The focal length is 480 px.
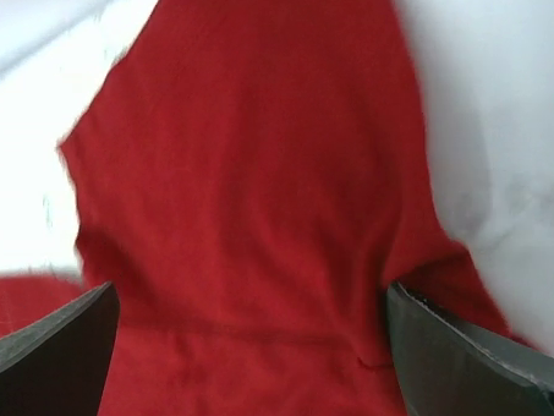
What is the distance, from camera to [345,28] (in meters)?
0.157

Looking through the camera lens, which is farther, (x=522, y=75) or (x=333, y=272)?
(x=333, y=272)

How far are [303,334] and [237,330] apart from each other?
0.031 m

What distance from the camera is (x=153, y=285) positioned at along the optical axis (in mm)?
220

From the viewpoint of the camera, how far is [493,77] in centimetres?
13.5

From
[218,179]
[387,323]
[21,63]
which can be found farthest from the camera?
[21,63]

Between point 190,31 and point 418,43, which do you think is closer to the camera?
point 418,43

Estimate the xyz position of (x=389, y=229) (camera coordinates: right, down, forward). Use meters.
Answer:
(0.035, 0.007, 0.153)

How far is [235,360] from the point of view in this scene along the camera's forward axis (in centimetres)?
19.4

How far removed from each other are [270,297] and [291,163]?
5.1 cm

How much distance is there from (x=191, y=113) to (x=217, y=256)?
5.9 centimetres

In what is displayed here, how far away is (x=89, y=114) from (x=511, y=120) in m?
0.192

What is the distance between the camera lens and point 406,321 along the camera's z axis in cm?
13.2

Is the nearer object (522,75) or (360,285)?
(522,75)

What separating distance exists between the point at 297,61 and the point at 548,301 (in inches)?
4.20

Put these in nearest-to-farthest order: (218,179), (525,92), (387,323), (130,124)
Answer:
(525,92)
(387,323)
(218,179)
(130,124)

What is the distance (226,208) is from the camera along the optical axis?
0.186 m

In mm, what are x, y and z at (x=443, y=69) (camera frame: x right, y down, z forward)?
(48, -40, 142)

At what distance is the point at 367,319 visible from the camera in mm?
156

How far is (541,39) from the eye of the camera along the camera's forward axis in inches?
5.02

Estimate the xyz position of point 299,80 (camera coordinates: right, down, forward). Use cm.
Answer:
(0.7, -4.4, 16.6)

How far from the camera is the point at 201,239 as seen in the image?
19.5 cm

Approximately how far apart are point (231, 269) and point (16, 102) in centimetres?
19.5
